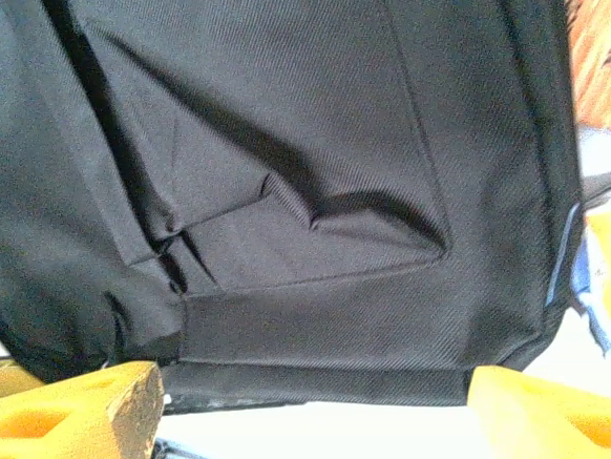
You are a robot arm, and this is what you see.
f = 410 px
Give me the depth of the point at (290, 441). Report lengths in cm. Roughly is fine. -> Roughly 34 cm.
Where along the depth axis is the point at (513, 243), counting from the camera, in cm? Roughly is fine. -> That's 16 cm.
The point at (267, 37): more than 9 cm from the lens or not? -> yes
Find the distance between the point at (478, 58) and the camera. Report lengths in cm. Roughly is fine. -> Approximately 15 cm.
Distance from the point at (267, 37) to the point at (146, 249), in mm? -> Estimated: 139 mm.
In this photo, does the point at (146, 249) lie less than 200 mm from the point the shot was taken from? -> no
